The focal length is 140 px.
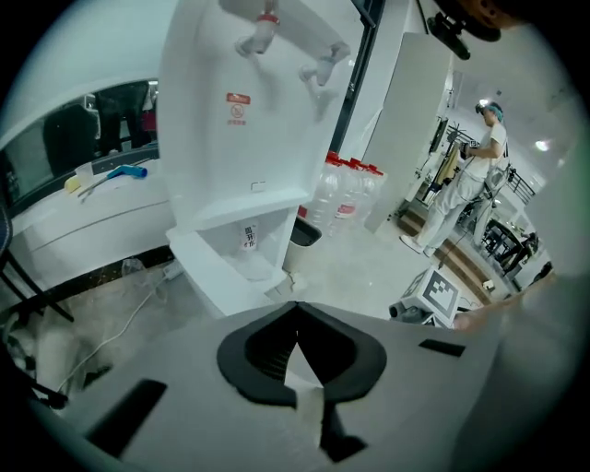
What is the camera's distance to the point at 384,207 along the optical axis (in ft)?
3.439

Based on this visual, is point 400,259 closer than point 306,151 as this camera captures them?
No

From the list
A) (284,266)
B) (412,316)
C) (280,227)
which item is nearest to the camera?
(412,316)

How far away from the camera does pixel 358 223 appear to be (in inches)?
43.39

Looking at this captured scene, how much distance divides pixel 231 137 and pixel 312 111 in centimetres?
15.4

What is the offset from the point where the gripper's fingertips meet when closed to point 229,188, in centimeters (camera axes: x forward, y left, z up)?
(10.0, 11.7, 12.7)

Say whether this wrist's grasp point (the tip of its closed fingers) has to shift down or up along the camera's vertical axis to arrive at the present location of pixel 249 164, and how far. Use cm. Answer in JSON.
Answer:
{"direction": "up", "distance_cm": 16.6}

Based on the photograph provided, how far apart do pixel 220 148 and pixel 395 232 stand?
1.673 metres

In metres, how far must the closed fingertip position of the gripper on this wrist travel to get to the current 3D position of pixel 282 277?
0.483

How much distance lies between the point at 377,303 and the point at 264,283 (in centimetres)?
58.0

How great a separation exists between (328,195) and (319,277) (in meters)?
0.392

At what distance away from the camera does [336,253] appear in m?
0.836

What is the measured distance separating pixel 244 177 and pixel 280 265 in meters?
0.410

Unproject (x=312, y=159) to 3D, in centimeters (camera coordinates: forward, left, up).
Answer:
(27.9, -3.5, 15.8)

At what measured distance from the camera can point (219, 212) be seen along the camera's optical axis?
0.642 ft

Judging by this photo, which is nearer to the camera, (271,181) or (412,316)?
(412,316)

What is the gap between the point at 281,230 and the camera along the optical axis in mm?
436

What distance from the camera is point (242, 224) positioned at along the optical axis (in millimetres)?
433

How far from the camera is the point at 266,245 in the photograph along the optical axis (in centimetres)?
49.7

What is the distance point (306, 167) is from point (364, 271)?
72.5 cm

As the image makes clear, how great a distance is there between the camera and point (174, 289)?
1.379 ft

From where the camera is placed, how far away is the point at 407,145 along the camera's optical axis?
769mm

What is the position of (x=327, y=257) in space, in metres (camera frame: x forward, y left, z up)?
(0.783, -0.184, -0.142)

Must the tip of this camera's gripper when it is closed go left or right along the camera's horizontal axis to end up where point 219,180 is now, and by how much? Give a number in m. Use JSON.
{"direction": "left", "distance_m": 0.124}

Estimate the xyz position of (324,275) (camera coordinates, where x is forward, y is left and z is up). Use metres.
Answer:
(0.680, -0.143, -0.213)

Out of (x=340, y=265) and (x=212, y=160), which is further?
(x=340, y=265)

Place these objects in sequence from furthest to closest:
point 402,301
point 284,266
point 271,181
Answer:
1. point 284,266
2. point 271,181
3. point 402,301
